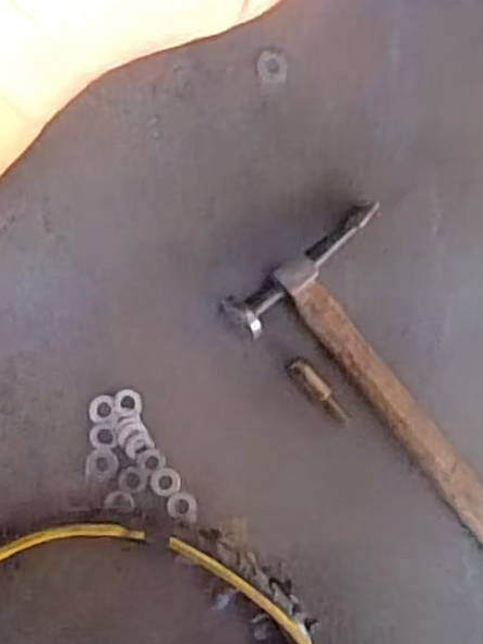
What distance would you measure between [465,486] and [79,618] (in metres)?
0.328

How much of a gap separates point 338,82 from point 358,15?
0.170ft

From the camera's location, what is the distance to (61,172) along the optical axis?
1.977 ft

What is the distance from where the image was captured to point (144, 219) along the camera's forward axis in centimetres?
61.5

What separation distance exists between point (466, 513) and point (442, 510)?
21mm

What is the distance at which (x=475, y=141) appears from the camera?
2.166ft

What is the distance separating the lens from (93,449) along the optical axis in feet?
1.934

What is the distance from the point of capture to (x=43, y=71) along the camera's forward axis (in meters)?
0.211

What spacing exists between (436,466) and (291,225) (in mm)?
226

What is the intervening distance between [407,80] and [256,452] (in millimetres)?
317

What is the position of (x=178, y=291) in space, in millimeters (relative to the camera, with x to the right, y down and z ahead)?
(-51, -23, 617)

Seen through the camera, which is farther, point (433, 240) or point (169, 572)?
point (433, 240)

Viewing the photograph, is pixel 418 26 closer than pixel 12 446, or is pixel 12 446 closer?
pixel 12 446

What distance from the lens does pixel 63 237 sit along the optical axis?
601 mm

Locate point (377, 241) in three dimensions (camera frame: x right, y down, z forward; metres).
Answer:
(0.107, -0.061, 0.638)

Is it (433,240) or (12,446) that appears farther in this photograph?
(433,240)

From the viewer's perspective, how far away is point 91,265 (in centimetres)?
60.2

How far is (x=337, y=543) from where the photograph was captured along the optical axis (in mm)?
614

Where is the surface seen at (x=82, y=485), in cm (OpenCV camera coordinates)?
(-12.7, 13.0, 58.5)

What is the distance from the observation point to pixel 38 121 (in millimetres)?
222

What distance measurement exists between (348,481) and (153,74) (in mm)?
353
